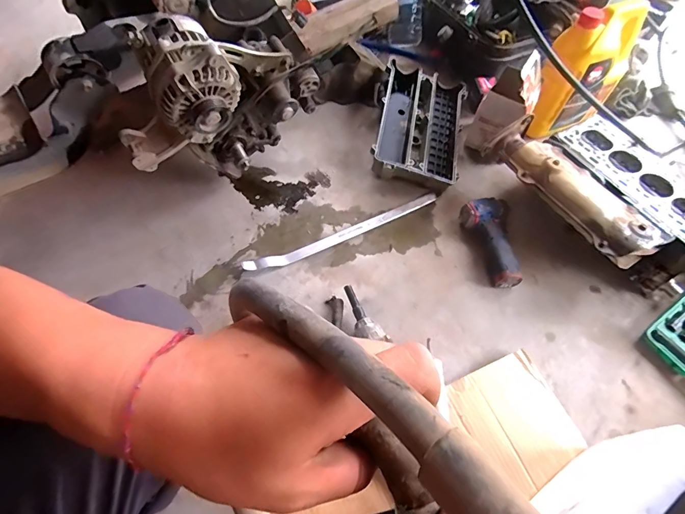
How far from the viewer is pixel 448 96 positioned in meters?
1.064

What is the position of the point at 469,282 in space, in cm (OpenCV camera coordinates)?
(26.2, 5.3, 80.5)

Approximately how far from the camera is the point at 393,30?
46.38 inches

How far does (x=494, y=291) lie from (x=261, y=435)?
72.7 centimetres

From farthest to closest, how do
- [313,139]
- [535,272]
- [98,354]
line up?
[313,139] → [535,272] → [98,354]

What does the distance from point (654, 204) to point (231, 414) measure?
90.3 centimetres

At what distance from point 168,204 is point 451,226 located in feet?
2.138

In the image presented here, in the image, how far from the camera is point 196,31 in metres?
0.577

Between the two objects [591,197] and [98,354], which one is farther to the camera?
[591,197]

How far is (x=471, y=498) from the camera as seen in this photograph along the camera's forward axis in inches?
4.11

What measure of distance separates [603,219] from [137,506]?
81.6 centimetres

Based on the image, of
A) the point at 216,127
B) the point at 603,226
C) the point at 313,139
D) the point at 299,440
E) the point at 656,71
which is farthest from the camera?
the point at 656,71

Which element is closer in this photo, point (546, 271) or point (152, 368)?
point (152, 368)

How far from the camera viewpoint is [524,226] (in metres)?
0.869

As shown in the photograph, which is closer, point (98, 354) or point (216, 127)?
point (98, 354)

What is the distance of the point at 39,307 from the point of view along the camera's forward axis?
209 millimetres

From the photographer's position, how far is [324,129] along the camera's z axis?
1018 millimetres

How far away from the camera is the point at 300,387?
157mm

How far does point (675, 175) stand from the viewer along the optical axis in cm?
80.0

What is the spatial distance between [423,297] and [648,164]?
0.553 meters

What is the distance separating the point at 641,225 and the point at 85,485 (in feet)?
2.906

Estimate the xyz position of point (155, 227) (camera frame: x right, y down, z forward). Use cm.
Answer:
(-41.5, -6.5, 86.4)

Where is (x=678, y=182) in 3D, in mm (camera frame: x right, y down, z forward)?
(683, -152, 790)
